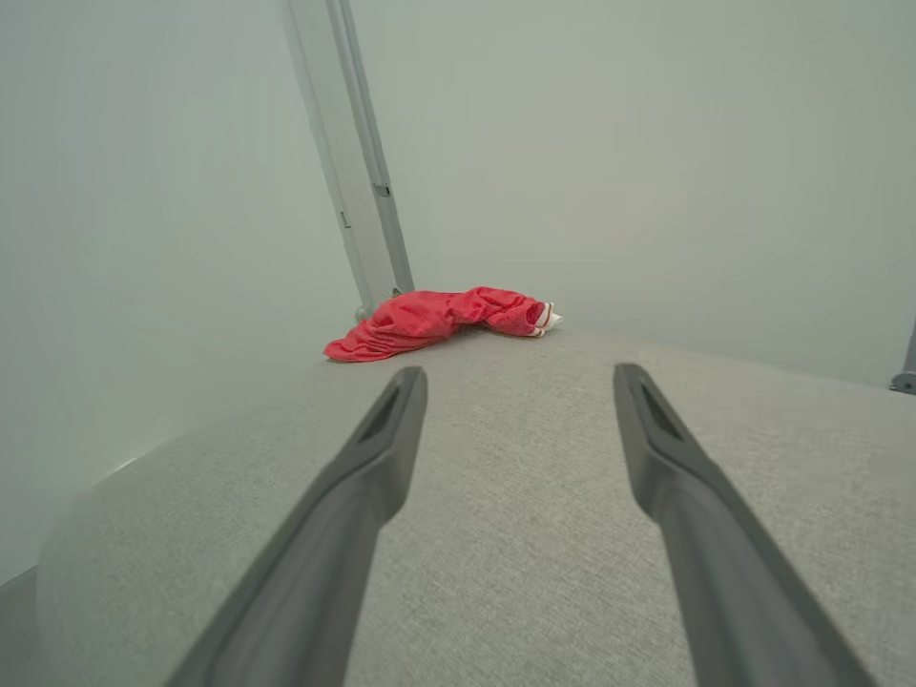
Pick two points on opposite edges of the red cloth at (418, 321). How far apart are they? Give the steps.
Actual span ~ 24.3 cm
Edges: (348, 333), (543, 302)
Span in pixels = sqrt((543 - 348)**2 + (333 - 302)**2) = 197 px
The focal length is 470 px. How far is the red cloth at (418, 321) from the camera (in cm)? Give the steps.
Depth = focal length * actual span / span in pixels = 470 * 24.3 / 197 = 58.0 cm
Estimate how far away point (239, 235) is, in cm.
85.8
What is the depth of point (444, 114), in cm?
88.7
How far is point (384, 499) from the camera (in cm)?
8.2
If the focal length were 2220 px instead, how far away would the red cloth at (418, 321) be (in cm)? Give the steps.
Depth = focal length * actual span / span in pixels = 2220 * 24.3 / 197 = 273.8 cm
